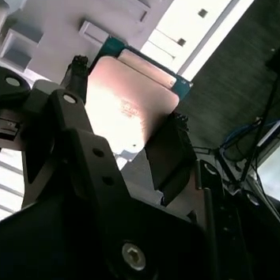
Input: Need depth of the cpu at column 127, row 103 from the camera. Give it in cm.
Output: 14.2 cm
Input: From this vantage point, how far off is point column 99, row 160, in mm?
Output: 83 mm
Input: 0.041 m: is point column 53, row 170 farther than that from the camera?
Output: Yes
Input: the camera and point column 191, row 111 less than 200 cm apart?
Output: Yes
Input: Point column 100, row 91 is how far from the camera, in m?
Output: 0.136 m
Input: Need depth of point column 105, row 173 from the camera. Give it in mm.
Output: 80 mm
